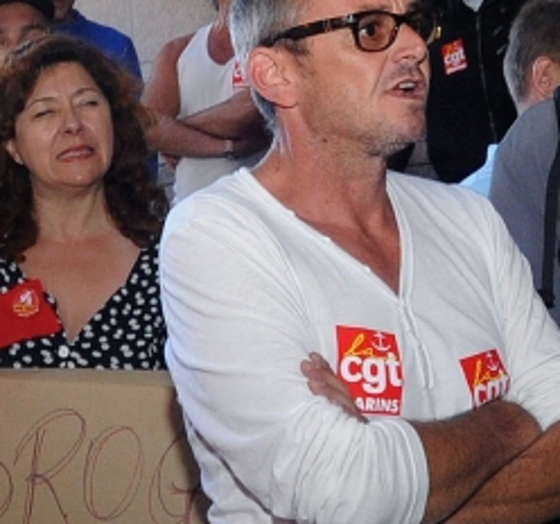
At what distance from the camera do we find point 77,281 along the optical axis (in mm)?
4300

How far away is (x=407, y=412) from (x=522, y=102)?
240cm

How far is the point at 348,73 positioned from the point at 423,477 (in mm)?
737

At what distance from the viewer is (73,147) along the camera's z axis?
443 centimetres

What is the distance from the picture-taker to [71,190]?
14.6ft

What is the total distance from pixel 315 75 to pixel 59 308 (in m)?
1.51

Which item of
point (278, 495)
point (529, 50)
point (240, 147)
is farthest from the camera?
point (240, 147)

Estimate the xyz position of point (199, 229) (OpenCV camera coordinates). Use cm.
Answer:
(-12, -5, 275)

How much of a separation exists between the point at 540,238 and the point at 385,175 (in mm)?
691

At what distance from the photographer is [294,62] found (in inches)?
115

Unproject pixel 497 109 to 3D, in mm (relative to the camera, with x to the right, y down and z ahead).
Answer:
(954, -666, 7779)

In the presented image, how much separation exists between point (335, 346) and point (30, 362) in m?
1.61

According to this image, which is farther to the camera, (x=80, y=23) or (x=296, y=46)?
(x=80, y=23)

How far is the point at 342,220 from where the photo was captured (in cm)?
287

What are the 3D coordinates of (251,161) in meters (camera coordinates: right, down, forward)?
(-0.12, -0.43, 7.65)

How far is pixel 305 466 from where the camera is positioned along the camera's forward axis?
8.11 ft

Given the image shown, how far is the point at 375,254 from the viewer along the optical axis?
284cm

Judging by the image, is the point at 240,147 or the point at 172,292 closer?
the point at 172,292

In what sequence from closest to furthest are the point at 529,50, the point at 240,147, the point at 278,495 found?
the point at 278,495 < the point at 529,50 < the point at 240,147

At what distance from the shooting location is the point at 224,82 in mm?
7670

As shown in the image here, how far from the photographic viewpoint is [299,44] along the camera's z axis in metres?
2.93

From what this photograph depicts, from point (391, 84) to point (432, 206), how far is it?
264 millimetres

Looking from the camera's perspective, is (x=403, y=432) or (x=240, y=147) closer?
(x=403, y=432)
